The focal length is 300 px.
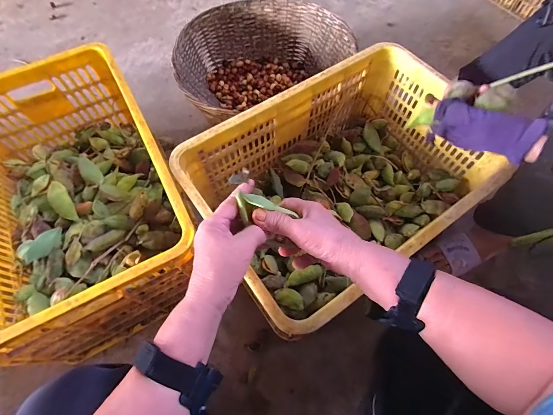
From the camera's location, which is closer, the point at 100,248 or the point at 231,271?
the point at 231,271

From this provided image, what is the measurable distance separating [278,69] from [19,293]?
94.5 cm

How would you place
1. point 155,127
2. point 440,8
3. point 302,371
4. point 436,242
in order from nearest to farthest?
point 302,371, point 436,242, point 155,127, point 440,8

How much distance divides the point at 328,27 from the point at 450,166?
1.863ft

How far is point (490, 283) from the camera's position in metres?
0.771

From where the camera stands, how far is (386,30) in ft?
3.840

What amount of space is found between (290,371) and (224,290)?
48.3cm

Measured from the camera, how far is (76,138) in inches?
33.00

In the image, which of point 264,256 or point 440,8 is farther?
point 440,8

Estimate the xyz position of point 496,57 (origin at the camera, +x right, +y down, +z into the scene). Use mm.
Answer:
(502, -342, 674)

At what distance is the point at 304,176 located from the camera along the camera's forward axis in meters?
0.762

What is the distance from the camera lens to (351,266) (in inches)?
12.45

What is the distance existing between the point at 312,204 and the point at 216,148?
331mm

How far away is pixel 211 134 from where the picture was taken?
0.586m

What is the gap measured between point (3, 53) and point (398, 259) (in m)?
1.629

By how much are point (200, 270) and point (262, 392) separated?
1.610 ft

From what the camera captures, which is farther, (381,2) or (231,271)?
(381,2)

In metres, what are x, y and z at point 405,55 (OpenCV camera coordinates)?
(0.296, -0.349, 0.680)

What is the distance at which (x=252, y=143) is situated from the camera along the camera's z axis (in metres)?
0.679

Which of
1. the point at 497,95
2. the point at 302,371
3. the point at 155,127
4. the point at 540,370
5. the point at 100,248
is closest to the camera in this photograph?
the point at 540,370

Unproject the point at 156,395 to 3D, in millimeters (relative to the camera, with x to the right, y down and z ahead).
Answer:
(-103, 162, 253)

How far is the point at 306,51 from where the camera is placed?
1027 mm

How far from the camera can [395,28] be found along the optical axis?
1.171 metres
